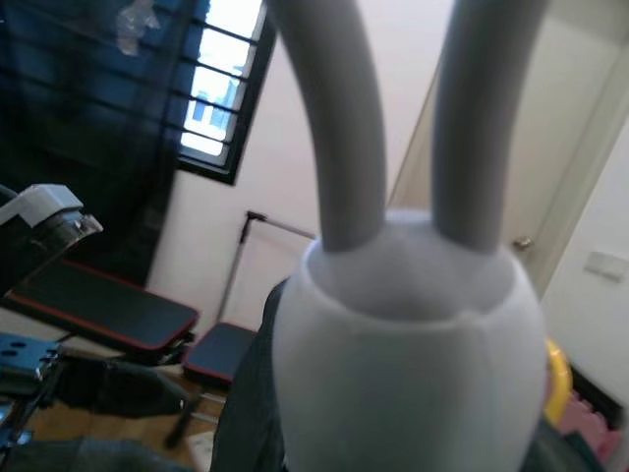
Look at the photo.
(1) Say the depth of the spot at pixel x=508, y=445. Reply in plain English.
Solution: It's about 6.3 cm away.
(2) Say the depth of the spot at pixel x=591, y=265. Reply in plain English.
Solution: It's about 131.6 cm away.
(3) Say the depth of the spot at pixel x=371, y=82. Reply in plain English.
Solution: It's about 5.5 cm away.
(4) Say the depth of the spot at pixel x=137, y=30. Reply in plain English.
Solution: It's about 116.9 cm away.
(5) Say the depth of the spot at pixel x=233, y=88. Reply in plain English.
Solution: It's about 123.9 cm away.
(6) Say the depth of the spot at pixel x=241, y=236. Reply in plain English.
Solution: It's about 127.9 cm away.
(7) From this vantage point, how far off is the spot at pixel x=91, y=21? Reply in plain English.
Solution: Approximately 115.9 cm.
